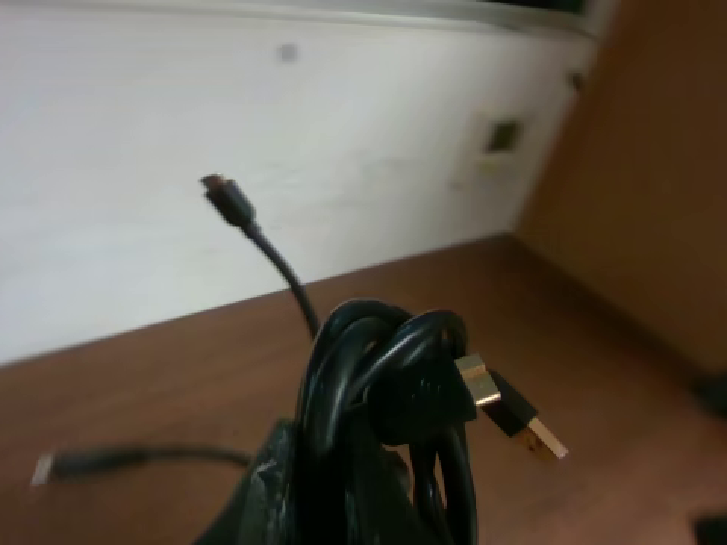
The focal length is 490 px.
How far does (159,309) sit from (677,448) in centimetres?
68.3

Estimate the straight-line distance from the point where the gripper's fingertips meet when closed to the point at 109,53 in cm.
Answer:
43.5

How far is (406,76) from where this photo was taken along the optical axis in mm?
622

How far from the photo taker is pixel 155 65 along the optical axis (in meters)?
0.433

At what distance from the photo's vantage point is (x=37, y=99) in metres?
0.391

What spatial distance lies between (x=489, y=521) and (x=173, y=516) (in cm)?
31.1

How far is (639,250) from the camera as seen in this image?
33.73 inches

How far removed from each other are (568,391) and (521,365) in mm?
68

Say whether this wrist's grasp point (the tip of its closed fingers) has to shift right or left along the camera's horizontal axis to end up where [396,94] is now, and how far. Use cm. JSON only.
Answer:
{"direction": "right", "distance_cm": 4.8}

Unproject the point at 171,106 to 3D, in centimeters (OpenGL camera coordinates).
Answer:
(-18.6, 16.1, -46.4)

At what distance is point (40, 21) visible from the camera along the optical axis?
14.29 inches

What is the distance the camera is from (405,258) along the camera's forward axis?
0.863 metres

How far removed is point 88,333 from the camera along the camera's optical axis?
558mm

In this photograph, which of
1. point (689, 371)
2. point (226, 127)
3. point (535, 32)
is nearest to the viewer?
point (226, 127)

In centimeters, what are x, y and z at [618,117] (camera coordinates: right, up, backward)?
(42.3, 25.8, -84.3)

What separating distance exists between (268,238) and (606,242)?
613 millimetres

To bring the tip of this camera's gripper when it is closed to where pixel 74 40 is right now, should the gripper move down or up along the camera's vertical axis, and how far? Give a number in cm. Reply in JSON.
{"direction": "up", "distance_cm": 22.4}

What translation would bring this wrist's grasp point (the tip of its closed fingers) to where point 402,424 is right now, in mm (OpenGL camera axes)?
(16, -1, -19)

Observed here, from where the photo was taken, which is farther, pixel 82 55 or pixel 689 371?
pixel 689 371

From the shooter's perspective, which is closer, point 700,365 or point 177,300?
point 177,300

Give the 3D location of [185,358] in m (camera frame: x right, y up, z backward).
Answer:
(-0.215, -0.103, -0.579)

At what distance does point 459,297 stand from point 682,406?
343 millimetres

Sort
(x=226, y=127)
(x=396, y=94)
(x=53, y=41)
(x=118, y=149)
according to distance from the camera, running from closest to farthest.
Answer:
1. (x=53, y=41)
2. (x=118, y=149)
3. (x=226, y=127)
4. (x=396, y=94)

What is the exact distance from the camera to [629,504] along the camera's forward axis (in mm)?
564

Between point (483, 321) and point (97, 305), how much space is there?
0.542 meters

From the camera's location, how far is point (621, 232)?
876 mm
